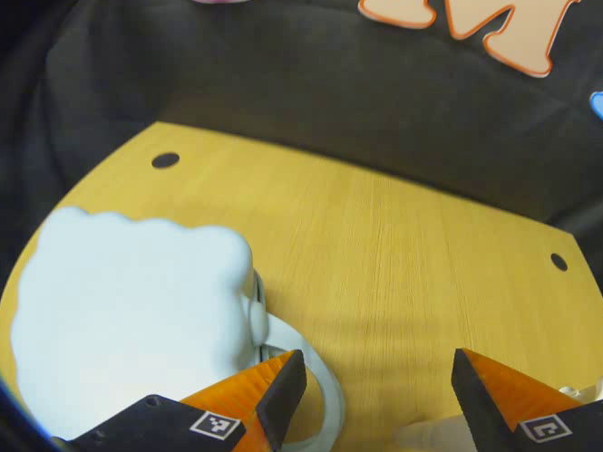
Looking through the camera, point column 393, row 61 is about 0.36m away.
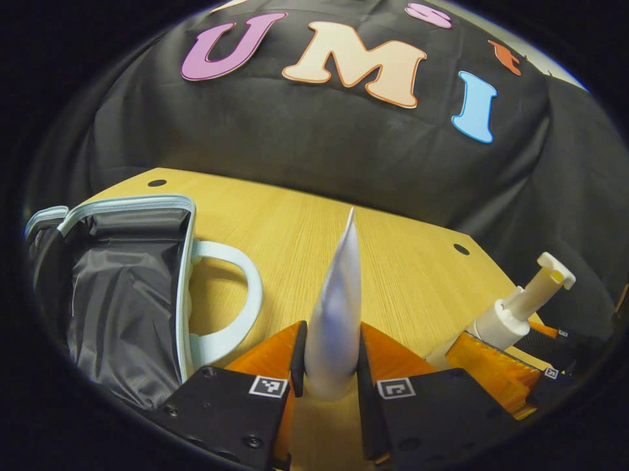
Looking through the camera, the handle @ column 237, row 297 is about 0.22m away.
